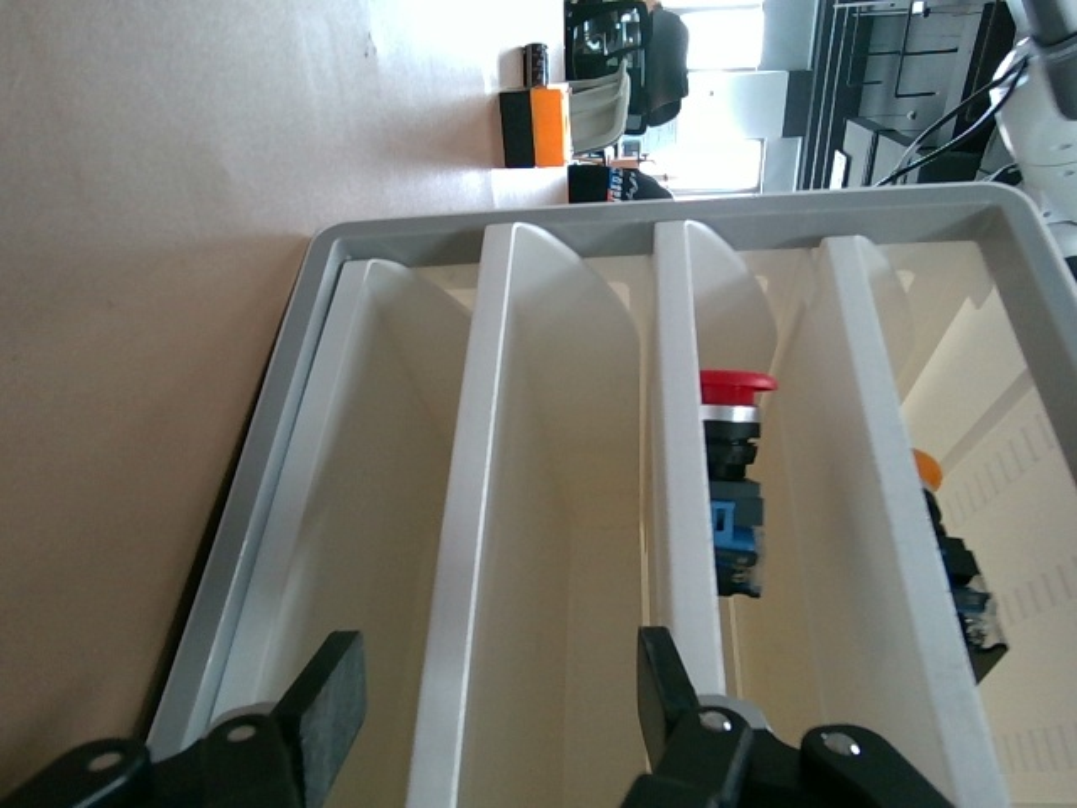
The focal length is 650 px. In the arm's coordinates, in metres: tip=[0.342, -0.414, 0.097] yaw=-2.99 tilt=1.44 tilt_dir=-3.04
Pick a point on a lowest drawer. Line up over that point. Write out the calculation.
Lowest drawer: at (386, 556)
Spot straight below the gripper: (130, 636)
Offset right in the image ~ 0.111 m
Offset up in the image ~ -0.017 m (measured in the arm's xy plane; from this camera angle, the point appears above the landing spot)
Image right, in the arm's axes = (cos(yaw), sin(yaw)) = (cos(-2.99), sin(-2.99)) = (-0.989, -0.151)
Image up, in the arm's axes = (-sin(yaw), cos(yaw)) = (0.151, -0.989)
Move = offset right * image right + offset up * image up = 0.111 * (-0.989, -0.151) + (-0.017) * (0.151, -0.989) = (-0.112, 0.000) m
Goal = tip + move = (0.342, -0.414) + (-0.112, 0.000) = (0.230, -0.414) m
Distance to move = sqrt((-0.112)**2 + 0.000**2) = 0.112 m
Lined up before the move (within 0.02 m)? 0.112 >= 0.02, so no
